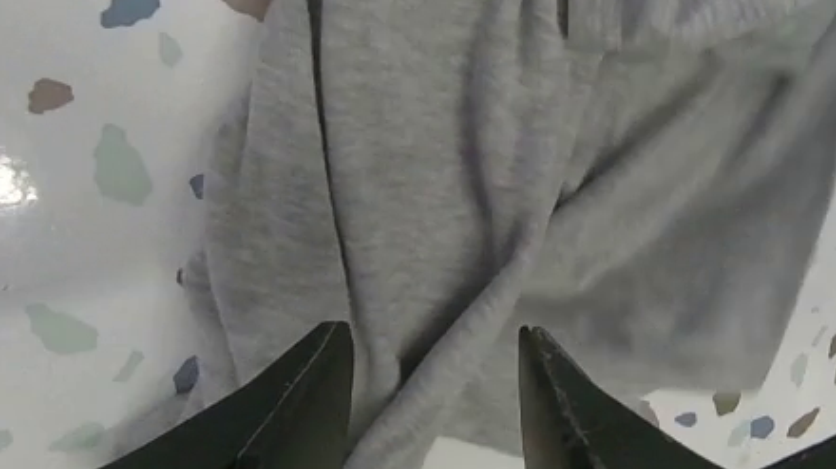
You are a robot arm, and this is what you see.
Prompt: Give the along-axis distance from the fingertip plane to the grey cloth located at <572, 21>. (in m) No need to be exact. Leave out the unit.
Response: 0.10

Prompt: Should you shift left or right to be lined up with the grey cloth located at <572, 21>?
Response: right

